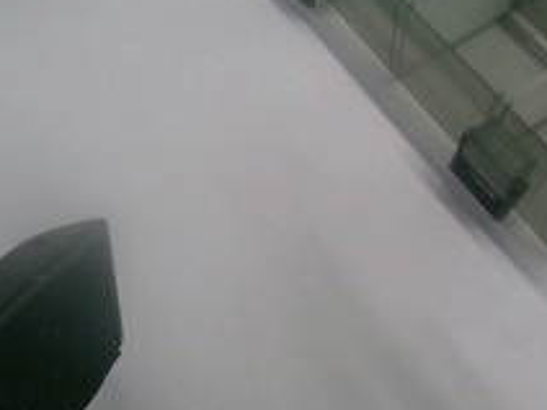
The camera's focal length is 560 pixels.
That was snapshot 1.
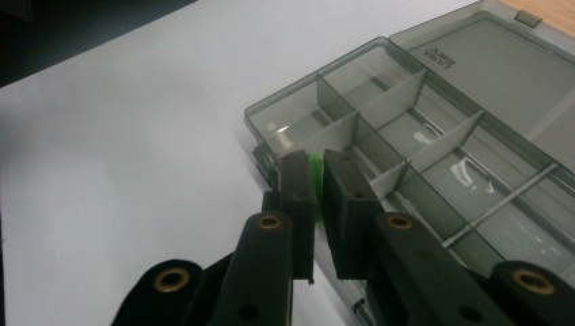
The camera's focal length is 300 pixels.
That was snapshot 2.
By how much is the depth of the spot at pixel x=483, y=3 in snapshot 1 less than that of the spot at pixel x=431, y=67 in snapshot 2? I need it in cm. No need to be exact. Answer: 5 cm
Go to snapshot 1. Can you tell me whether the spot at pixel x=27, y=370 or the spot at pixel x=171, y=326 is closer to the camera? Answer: the spot at pixel x=27, y=370
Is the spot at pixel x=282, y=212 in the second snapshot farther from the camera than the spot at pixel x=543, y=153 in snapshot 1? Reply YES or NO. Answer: NO
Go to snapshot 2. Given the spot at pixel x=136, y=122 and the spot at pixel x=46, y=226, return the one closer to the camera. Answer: the spot at pixel x=46, y=226
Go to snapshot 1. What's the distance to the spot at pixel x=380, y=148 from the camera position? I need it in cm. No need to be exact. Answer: around 21 cm
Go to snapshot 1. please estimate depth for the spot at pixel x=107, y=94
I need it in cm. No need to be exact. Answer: around 23 cm
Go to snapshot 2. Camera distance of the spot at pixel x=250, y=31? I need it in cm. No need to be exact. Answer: around 32 cm
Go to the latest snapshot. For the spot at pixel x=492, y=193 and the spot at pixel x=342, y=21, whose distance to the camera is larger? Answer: the spot at pixel x=342, y=21
